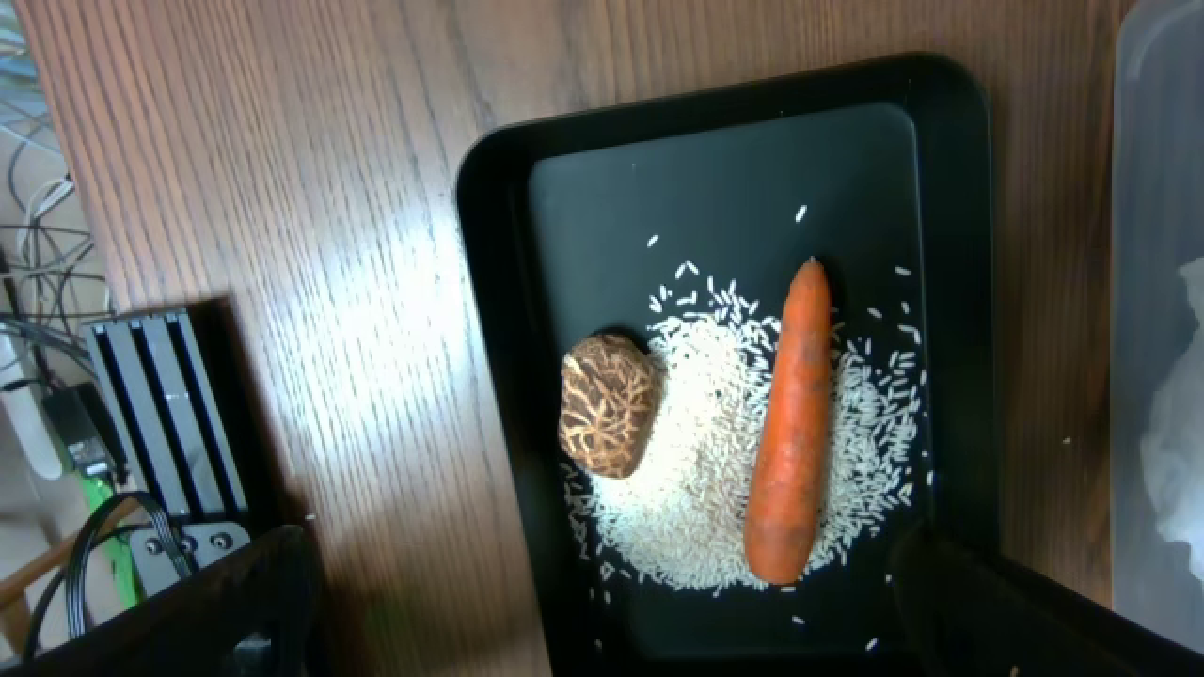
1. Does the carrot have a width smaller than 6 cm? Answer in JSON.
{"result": true}
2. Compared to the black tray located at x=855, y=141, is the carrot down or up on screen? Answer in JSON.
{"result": "down"}
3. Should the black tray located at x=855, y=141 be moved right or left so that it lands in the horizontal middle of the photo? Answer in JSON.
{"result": "left"}
